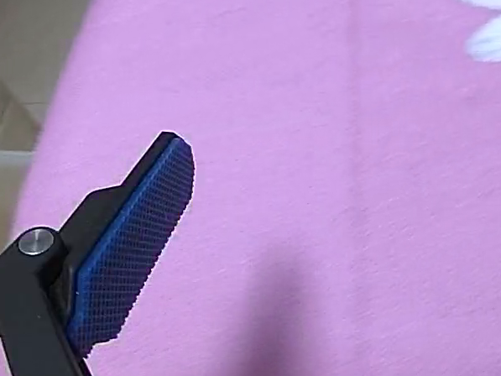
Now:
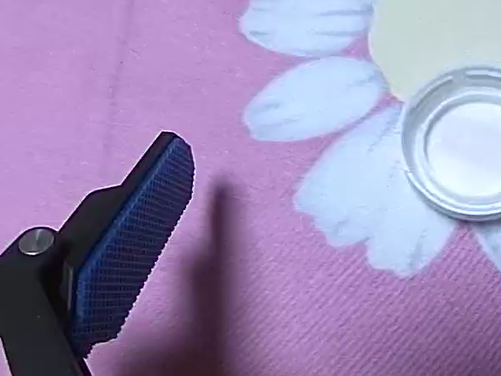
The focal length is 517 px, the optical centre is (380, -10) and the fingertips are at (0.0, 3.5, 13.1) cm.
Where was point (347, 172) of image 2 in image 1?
out of view
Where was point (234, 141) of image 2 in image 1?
[463, 63]
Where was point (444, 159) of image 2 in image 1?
out of view
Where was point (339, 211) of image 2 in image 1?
out of view
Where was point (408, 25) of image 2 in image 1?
out of view
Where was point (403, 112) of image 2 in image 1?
out of view
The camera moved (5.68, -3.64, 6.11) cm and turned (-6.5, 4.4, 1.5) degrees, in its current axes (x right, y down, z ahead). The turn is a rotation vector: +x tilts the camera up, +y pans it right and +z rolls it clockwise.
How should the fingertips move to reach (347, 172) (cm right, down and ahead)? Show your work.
Match in image 1: out of view, so can't triangulate
Depth ~ 12.6 cm
Right of the camera ~ -0.8 cm
Down from the camera ~ 4.6 cm
From the fingertips = (right, down, depth) - fingertips = (-0.8, 4.6, 12.6) - (0.0, 3.5, 13.1) = (-0.8, 1.1, -0.5) cm
If I closed now, would that point be between the fingertips? maybe
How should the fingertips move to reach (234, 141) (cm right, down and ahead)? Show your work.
Match in image 1: (463, 63)
Lens distortion: large, but it has little effect on this depth
With the camera's turn undone = (463, 63) rotated by (6.5, -4.4, -1.5) degrees = (423, 2)
Shift in x = 423 - 234 = 189 px
Pixels from centre = 423 - 380 = 43 px
Depth = (focal length * move right - pixels from centre * move ahead) / shift = (517 * 5.68 - 43 * 6.11) / 189 = (2936.56 - 262.73) / 189 = 2673.83 / 189 = 14.1 cm
Right of the camera ~ -4.2 cm
Down from the camera ~ 4.4 cm
From the fingertips = (right, down, depth) - fingertips = (-4.2, 4.4, 14.1) - (0.0, 3.5, 13.1) = (-4.2, 0.9, 1.0) cm
If I closed now, would that point be between the fingertips? maybe
